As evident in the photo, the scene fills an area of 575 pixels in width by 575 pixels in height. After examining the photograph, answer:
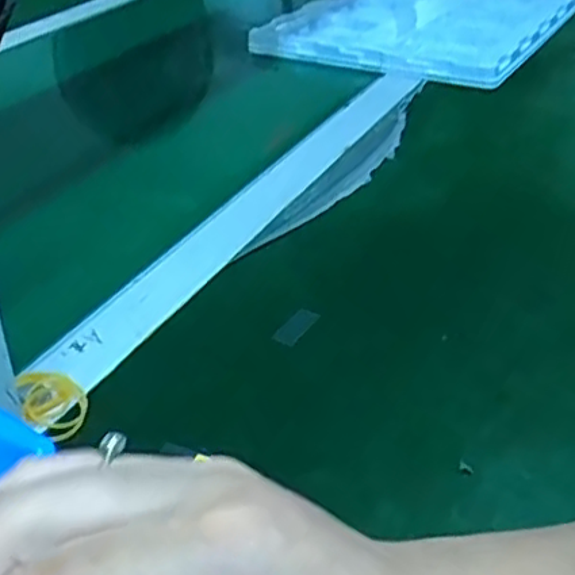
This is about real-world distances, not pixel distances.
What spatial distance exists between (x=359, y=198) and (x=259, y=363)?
20.3cm

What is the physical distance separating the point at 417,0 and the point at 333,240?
0.575 meters

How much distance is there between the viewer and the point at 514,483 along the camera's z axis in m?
0.368

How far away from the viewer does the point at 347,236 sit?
56.4cm

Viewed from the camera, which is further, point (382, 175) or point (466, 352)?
point (382, 175)

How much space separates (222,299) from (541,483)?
0.211 m

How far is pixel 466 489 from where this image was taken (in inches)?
14.28

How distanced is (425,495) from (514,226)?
26.5 cm

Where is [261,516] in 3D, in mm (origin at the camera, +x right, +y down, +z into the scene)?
(-5, 46, 161)

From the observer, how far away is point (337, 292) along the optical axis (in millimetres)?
507

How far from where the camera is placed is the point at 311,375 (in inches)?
17.57

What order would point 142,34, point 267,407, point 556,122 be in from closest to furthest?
point 267,407
point 556,122
point 142,34

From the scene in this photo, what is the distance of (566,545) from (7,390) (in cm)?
24.8

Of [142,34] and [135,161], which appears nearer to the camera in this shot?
[142,34]

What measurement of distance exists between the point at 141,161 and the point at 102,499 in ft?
6.271

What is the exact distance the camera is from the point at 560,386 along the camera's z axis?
435 millimetres

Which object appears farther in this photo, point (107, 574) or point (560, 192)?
point (560, 192)

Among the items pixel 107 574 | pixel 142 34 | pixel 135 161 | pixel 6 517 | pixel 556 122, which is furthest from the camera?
pixel 135 161

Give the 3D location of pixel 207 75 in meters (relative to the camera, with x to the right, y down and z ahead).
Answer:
(-0.176, -0.467, 1.781)

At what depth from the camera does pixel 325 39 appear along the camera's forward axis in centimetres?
88.6

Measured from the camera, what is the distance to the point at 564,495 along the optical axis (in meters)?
0.363

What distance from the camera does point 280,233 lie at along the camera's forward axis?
55.4 cm

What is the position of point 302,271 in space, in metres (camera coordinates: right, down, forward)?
(0.010, -0.011, 0.532)
